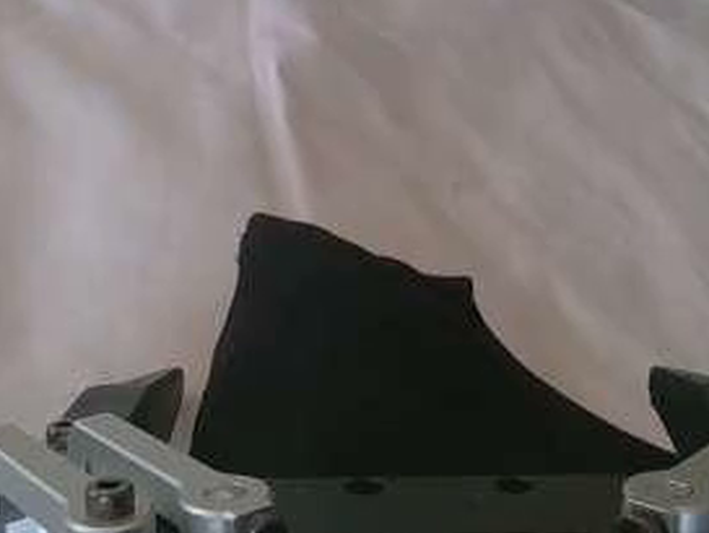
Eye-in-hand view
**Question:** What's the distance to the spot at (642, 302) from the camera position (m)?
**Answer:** The estimated depth of the spot at (642, 302) from the camera is 0.414 m.

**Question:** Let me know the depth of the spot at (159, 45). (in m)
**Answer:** Measured from the camera, the spot at (159, 45) is 0.386 m away.

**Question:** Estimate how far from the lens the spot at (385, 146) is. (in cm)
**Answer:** The camera is separated from the spot at (385, 146) by 40.0 cm.

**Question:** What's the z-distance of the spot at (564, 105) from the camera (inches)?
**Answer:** The distance from the camera to the spot at (564, 105) is 23.0 in.

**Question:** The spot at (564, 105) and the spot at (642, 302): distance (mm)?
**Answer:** The distance from the spot at (564, 105) to the spot at (642, 302) is 202 mm.

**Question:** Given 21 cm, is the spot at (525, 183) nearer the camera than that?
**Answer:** No.

